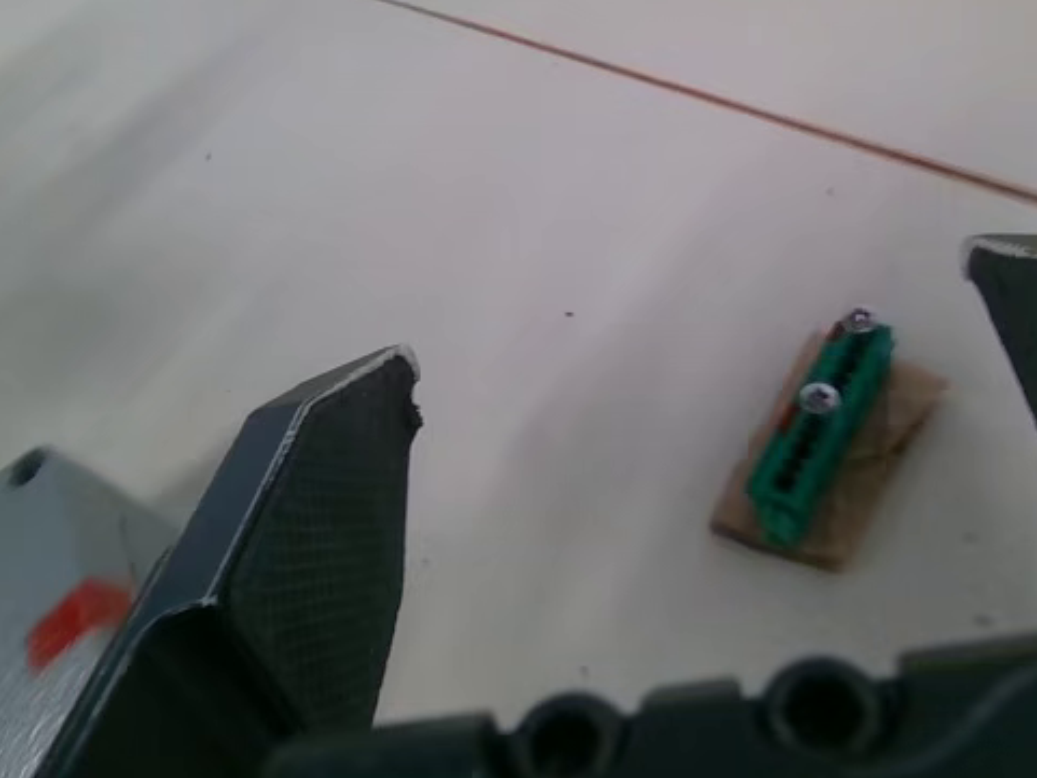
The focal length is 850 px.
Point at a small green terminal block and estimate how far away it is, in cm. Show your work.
Location: (805, 453)
Edge pixels: (763, 530), (876, 319)
Size in the image = √((876 − 763)² + (530 − 319)²) = 239 px
Actual size ≈ 4.3 cm
Distance from the camera = focal length × actual size / size in the image = 850 × 4.3 / 239 = 15.3 cm
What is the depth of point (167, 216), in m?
0.246
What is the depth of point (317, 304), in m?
0.207
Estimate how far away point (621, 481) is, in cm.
15.8
